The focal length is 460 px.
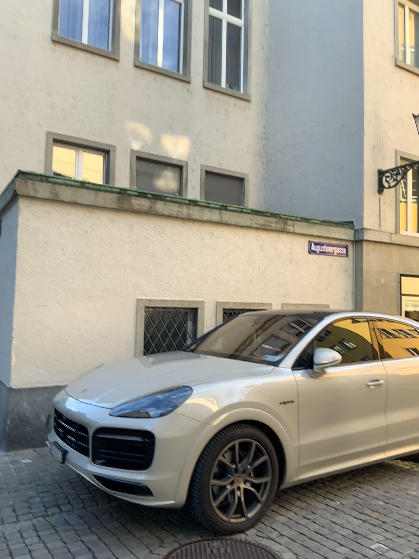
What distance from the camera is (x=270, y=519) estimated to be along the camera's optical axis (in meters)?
3.49

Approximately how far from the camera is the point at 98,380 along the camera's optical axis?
12.8 feet

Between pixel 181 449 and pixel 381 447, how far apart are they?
2101 millimetres

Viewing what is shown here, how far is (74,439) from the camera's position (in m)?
3.49

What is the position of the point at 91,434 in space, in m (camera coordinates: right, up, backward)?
(-0.82, -1.13, -3.26)

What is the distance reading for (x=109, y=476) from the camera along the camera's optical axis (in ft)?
10.2

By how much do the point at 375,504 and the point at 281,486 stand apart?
82cm

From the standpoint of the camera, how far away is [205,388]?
3408mm

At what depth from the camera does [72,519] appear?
139 inches

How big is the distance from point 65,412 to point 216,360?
1278mm

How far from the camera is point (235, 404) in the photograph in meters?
3.35

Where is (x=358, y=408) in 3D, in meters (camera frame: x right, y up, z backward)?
(1.30, -1.18, -4.05)

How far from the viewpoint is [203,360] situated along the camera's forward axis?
3979 millimetres

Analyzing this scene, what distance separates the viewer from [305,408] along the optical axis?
12.2 ft

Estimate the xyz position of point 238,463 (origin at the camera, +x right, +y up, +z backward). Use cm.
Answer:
(21, -138, -338)
